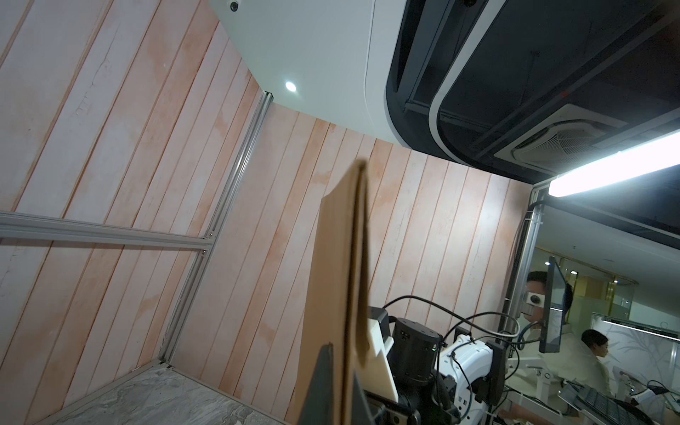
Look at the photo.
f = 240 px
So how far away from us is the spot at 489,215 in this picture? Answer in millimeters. 832 millimeters
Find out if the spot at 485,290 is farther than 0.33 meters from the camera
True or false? True
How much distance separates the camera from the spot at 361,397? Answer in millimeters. 67 millimeters
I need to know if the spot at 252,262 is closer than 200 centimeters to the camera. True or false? True
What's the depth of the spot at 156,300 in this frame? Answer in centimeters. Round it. 71 centimeters
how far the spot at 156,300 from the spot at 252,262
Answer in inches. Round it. 11 inches
